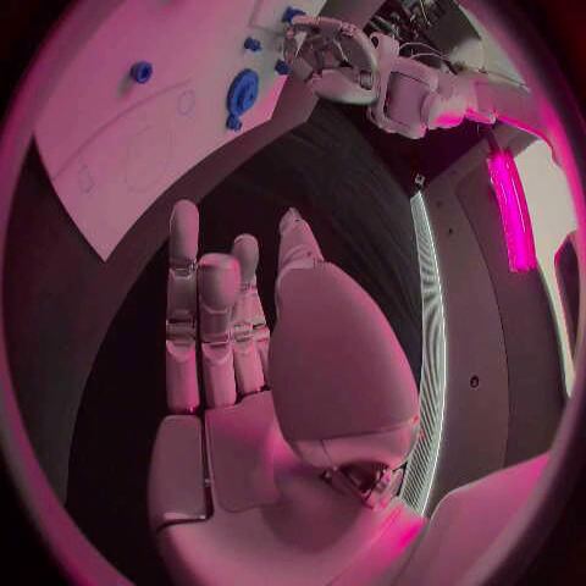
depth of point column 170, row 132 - 11.7 cm
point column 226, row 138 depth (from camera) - 21.9 cm
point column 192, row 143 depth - 15.9 cm
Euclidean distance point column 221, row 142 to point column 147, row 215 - 14.9 cm
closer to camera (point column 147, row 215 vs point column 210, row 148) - point column 147, row 215
